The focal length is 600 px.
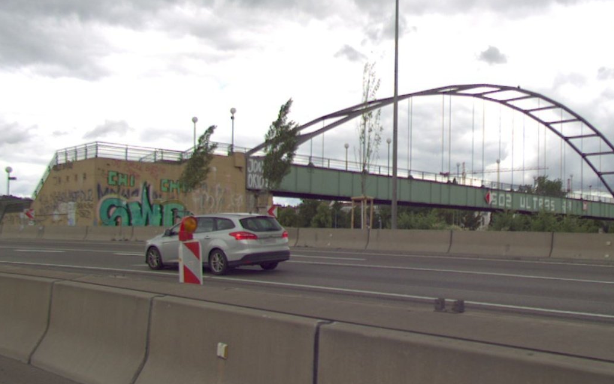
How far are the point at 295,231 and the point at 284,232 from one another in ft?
1.09

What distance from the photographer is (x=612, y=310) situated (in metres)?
8.21

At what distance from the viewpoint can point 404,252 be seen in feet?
66.4

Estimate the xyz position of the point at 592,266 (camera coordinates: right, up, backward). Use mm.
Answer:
(7340, -1862, -14553)

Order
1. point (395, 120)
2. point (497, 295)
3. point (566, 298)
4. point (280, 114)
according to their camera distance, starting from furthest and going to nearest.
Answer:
point (280, 114), point (395, 120), point (497, 295), point (566, 298)

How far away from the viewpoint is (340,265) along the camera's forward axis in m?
16.6

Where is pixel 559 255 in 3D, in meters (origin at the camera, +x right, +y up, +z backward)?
(7.25, -1.76, -16.38)

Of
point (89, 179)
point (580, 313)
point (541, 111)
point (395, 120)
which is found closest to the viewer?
point (580, 313)

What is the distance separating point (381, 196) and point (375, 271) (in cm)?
3625

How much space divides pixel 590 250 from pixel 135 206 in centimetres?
2736

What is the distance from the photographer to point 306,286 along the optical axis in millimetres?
12317

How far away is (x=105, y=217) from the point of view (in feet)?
117

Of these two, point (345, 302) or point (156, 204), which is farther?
point (156, 204)

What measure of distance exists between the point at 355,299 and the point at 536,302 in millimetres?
3026

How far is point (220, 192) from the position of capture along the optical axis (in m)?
40.3

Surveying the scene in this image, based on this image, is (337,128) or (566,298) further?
(337,128)

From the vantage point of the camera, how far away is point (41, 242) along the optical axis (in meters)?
33.6

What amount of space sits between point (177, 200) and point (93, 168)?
16.9 feet

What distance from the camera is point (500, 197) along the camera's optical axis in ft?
205

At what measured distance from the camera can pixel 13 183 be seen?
4784cm

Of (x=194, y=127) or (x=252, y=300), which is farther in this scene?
(x=194, y=127)

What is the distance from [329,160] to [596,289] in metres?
37.1

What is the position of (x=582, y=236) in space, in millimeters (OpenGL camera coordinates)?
(7773, -1214, -16038)
